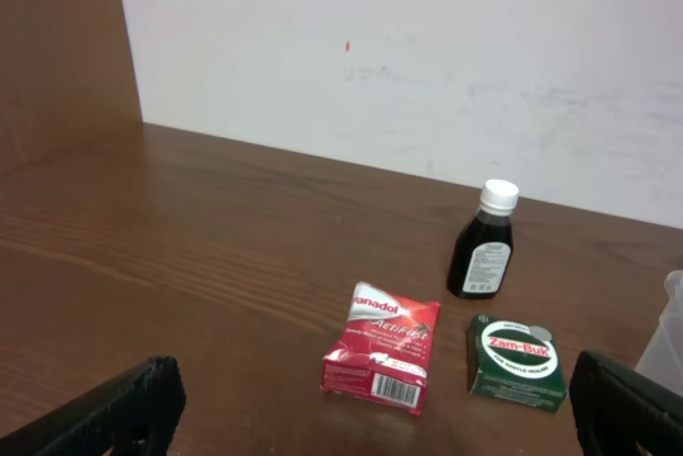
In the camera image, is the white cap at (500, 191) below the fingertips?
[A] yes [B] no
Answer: [B] no
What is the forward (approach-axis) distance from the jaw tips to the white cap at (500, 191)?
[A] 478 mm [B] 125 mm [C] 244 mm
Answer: [C] 244 mm
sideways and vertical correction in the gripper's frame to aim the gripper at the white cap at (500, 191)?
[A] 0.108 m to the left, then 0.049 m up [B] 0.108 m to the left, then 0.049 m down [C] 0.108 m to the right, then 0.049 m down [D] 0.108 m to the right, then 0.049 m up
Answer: [C] 0.108 m to the right, then 0.049 m down
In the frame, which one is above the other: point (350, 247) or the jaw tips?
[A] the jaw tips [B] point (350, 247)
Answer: [B] point (350, 247)
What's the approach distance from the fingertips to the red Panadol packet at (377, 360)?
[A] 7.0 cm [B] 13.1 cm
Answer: [B] 13.1 cm
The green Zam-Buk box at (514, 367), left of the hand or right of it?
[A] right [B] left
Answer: [A] right
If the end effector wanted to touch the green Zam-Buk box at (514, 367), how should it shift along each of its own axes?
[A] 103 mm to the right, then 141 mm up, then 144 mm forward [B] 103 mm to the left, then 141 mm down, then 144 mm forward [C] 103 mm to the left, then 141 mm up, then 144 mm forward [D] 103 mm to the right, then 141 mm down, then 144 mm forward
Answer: [D] 103 mm to the right, then 141 mm down, then 144 mm forward
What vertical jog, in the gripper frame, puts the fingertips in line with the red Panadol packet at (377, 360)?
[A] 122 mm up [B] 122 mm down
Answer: [B] 122 mm down
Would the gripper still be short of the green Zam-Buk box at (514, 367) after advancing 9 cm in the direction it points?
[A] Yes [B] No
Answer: [A] Yes
